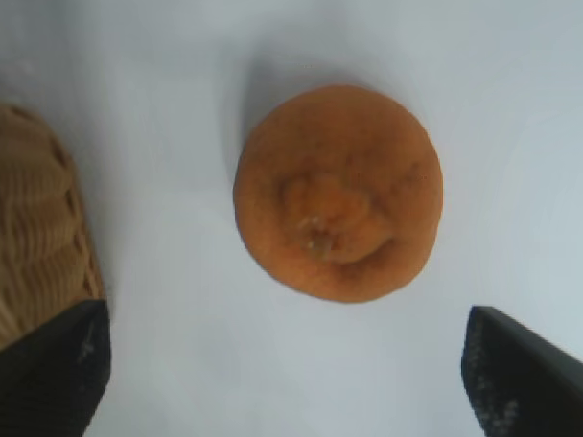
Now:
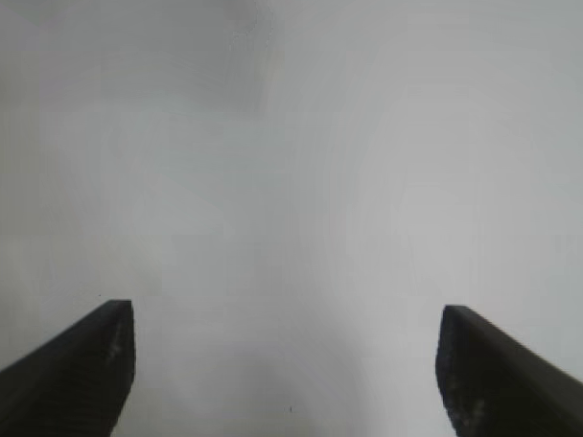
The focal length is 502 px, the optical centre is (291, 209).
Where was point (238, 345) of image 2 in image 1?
out of view
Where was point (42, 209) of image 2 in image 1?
[199, 372]
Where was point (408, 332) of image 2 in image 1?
out of view
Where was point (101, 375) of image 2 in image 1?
on the gripper
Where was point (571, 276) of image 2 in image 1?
out of view
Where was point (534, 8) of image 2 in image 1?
out of view
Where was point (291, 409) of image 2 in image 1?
out of view
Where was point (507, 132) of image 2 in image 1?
out of view
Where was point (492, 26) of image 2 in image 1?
out of view
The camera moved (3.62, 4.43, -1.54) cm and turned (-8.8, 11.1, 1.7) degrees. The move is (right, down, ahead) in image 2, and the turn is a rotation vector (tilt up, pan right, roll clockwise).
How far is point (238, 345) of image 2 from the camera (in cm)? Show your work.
Match in image 1: out of view, so can't triangulate
Depth ~ 29.5 cm
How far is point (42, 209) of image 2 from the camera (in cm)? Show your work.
Match in image 1: (199, 372)
Lens distortion: small
Corrected for the turn = (199, 372) rotated by (8.8, -11.1, -1.7) degrees = (103, 301)
Parallax in y = 301 - 209 = 92 px
Pixels from centre = 301 - 209 = 92 px
Depth = (focal length * move down - pixels from centre * move ahead) / parallax = (502 * 4.43 - 92 * (-1.54)) / 92 = (2223.86 - (-141.68)) / 92 = 2365.54 / 92 = 25.7 cm
